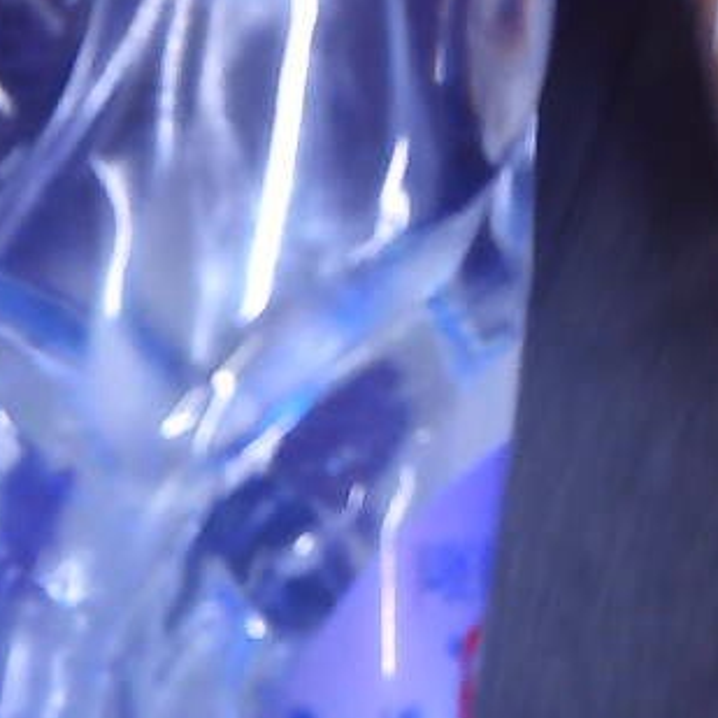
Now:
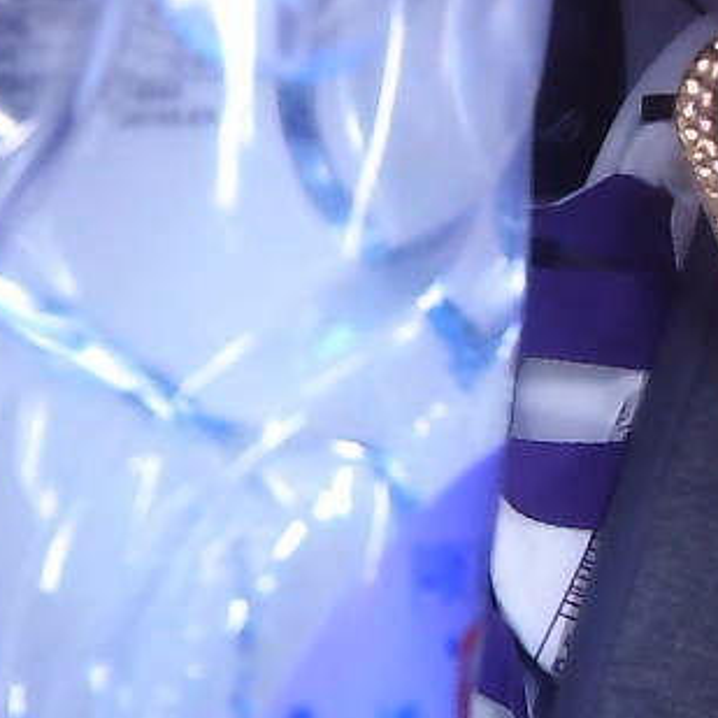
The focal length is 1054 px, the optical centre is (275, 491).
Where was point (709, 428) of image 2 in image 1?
[599, 249]
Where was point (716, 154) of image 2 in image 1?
out of view
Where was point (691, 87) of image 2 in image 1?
out of view
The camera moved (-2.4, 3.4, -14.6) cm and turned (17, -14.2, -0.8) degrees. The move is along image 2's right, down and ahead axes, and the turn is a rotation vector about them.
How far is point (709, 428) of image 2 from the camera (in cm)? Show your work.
Match in image 1: (599, 249)
Lens distortion: small
With the camera's turn undone = (599, 249) rotated by (-17, 14.2, 0.8) degrees = (906, 565)
Shift in x = 906 - 709 = 197 px
Pixels from centre = 906 - 275 = 631 px
Depth = (focal length × move right - pixels from centre × move ahead) / shift = (1054 × (-2.4) - 631 × (-14.6)) / 197 = (-2529.6 - (-9212.6)) / 197 = 6683 / 197 = 33.9 cm
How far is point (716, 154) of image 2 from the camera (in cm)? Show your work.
Match in image 1: out of view, so can't triangulate
Depth ≈ 30.2 cm
